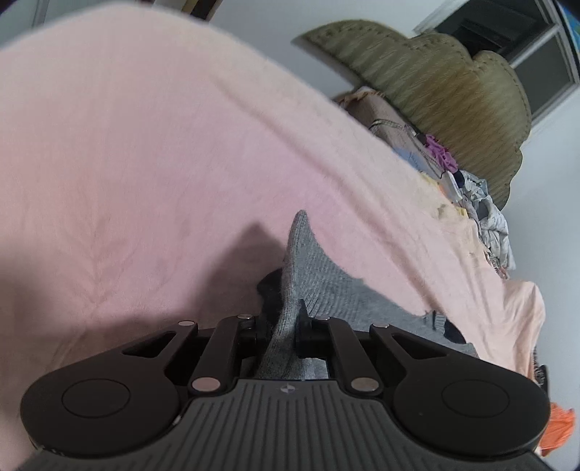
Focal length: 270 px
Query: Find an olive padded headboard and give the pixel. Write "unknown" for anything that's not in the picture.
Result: (434, 83)
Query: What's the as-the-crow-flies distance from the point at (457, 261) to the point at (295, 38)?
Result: roughly 43.0 in
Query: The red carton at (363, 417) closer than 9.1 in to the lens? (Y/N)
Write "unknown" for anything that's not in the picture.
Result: unknown
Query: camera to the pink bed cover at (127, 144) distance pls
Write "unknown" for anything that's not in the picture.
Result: roughly 6.7 in
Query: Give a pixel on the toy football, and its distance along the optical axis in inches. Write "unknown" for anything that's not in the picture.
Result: unknown
